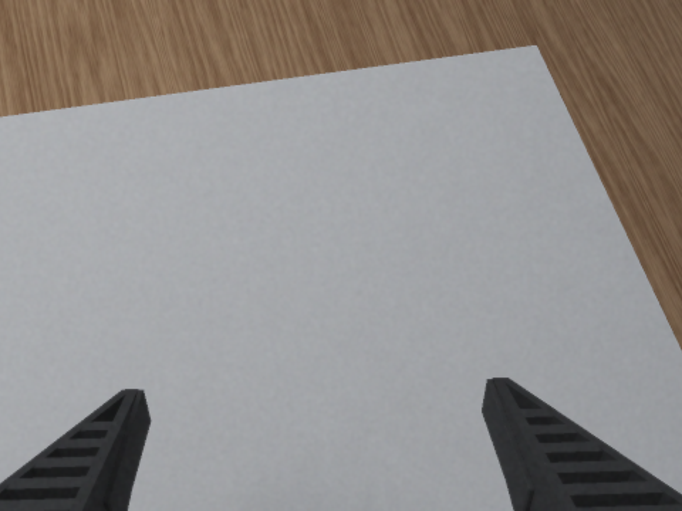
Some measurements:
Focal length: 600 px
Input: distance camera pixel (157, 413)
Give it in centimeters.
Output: The camera is 21.8 cm from pixel (157, 413).
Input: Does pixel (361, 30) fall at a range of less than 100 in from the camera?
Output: yep
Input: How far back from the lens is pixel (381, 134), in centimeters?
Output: That's 28.6 cm.
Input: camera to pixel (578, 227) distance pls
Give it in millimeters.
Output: 296 mm or so.
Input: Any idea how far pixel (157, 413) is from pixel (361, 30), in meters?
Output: Around 1.353 m.
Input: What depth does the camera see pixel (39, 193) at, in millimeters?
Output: Pixel (39, 193) sits about 234 mm away.
